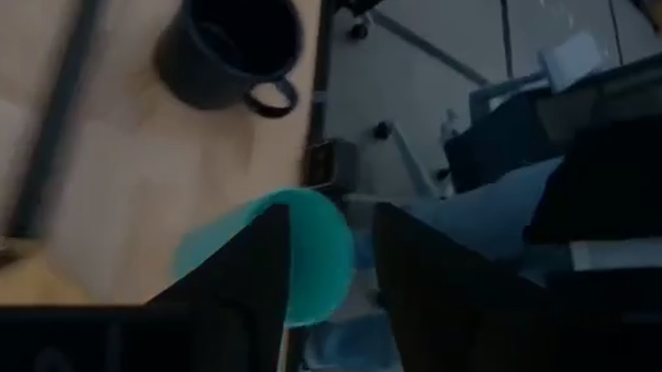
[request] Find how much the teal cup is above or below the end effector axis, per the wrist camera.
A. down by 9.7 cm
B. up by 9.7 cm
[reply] A
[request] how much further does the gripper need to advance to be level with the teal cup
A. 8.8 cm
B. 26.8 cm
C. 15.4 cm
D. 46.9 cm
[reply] C
